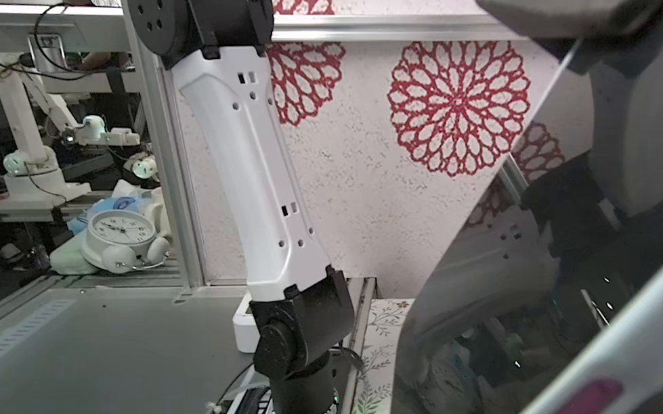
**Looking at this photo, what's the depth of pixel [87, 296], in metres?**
Around 0.813 metres.

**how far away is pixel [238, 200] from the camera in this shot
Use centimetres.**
Around 39.7 centimetres.

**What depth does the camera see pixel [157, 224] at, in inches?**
Around 37.2 inches.

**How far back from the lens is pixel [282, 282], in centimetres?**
Around 38.8 centimetres.

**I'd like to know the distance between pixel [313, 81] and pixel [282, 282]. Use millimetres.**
Around 384 millimetres.

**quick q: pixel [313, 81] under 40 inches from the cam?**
Yep.

